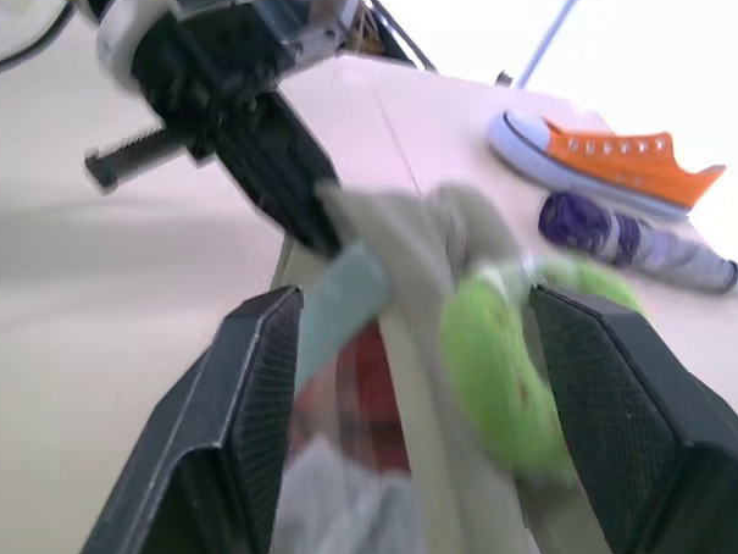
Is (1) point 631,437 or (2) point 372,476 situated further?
(2) point 372,476

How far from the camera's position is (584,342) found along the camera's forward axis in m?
0.079

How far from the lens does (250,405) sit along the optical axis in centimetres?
6.6

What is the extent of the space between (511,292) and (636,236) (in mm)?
437

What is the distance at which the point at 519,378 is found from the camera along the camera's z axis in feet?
0.355

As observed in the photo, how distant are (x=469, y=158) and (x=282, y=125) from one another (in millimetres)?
376

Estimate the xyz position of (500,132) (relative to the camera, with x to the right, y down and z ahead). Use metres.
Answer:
(0.147, -0.161, 0.535)

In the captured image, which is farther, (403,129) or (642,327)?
(403,129)

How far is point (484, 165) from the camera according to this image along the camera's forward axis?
21.02 inches

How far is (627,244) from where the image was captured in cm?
48.0

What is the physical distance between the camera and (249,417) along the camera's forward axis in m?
0.065

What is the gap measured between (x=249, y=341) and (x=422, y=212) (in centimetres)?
11.6

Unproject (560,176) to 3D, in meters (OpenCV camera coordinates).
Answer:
(0.214, -0.112, 0.536)

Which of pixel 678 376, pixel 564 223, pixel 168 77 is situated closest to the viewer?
pixel 678 376

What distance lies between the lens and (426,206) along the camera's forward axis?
7.10 inches

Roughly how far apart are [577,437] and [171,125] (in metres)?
0.178

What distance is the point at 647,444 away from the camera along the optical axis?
6.3 cm

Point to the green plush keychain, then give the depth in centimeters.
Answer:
(504, 369), 10.9 centimeters
